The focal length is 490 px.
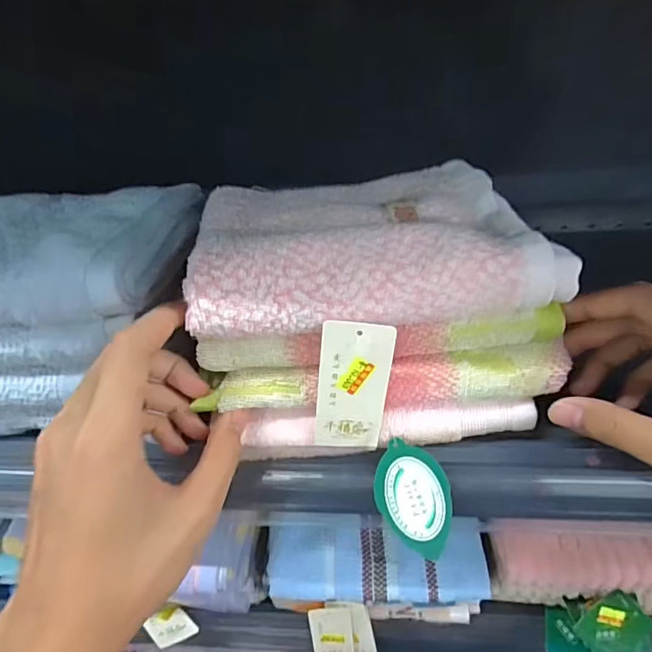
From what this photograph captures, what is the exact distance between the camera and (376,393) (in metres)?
0.251

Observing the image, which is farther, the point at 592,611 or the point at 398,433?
the point at 592,611

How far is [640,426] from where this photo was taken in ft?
0.739

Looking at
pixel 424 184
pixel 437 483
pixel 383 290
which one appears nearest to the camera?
pixel 383 290

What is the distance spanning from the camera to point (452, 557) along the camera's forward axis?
0.390 meters

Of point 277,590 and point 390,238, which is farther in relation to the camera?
point 277,590

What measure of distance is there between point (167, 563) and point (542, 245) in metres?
0.227

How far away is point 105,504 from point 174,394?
8.4 cm

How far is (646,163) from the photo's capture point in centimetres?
74.9

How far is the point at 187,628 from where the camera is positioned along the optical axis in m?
0.410

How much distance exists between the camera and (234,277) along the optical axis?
23.4cm

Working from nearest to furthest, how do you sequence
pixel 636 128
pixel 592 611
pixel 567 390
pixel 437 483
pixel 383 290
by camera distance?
pixel 383 290
pixel 437 483
pixel 567 390
pixel 592 611
pixel 636 128

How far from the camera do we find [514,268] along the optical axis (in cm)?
23.4

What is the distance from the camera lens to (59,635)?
7.48 inches

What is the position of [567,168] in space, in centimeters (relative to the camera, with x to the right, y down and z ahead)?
(40.8, -26.4, 85.2)

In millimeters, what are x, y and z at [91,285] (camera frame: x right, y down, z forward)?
(-113, -19, 243)

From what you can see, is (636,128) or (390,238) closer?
(390,238)

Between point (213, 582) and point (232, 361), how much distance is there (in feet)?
0.699

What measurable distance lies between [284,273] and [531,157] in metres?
0.799

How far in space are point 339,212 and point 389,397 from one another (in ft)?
0.376

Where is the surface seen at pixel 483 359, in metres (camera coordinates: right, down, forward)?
(0.084, 0.018, 0.262)

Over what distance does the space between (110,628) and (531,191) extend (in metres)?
0.911

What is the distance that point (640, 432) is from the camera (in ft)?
0.737
